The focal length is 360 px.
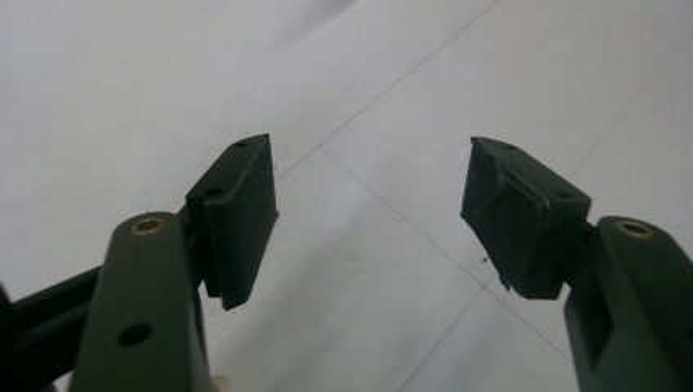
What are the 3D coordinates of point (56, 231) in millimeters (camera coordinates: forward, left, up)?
(145, 120, -14)

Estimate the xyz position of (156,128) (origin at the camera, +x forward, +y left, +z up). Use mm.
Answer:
(169, 91, 33)

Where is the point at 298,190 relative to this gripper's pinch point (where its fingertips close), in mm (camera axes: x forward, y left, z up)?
(46, 26, -2)

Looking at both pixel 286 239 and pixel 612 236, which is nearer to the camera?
pixel 612 236

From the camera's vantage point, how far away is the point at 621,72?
0.182 m

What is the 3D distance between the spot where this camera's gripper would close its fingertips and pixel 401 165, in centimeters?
5.6

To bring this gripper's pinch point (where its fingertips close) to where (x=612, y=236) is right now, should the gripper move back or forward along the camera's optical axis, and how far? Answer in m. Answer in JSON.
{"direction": "back", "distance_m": 0.037}

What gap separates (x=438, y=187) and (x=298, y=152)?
6.5 centimetres

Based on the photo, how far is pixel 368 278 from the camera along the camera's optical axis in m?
0.137

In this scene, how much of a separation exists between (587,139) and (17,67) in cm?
29.0

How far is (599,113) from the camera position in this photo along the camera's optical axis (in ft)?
0.559

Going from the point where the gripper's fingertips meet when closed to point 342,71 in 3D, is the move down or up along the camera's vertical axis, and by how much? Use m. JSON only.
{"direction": "up", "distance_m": 0.061}

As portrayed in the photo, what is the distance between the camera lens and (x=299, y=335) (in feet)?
0.419

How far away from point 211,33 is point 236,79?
39 millimetres

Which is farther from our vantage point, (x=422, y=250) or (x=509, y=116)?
(x=509, y=116)

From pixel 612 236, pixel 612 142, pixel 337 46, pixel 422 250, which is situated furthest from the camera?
pixel 337 46

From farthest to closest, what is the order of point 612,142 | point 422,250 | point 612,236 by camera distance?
point 612,142, point 422,250, point 612,236

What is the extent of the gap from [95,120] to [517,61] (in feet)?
0.707

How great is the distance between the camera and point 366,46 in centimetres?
19.3

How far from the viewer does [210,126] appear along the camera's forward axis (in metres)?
0.169

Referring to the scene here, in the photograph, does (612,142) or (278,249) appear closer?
(278,249)

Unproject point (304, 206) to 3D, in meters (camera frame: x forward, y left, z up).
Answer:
(0.151, 0.018, -0.004)

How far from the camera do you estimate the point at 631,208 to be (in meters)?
0.148

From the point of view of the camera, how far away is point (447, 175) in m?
0.157

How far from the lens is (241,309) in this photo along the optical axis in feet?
0.433

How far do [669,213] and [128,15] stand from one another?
291 millimetres

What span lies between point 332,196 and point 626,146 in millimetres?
137
